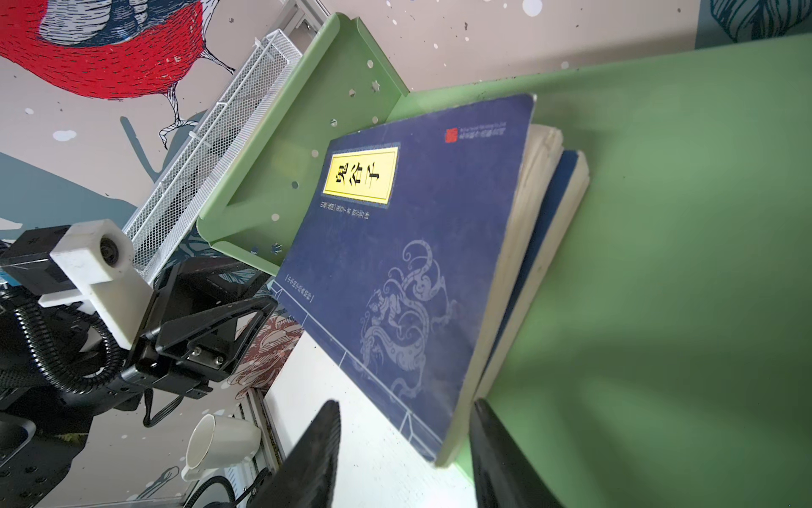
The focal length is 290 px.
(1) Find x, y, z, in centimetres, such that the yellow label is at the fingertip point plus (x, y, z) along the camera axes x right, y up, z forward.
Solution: [-2.7, 9.8, 9.4]
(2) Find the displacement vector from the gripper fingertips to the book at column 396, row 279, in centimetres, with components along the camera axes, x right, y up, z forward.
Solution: [-0.3, 3.6, 4.7]
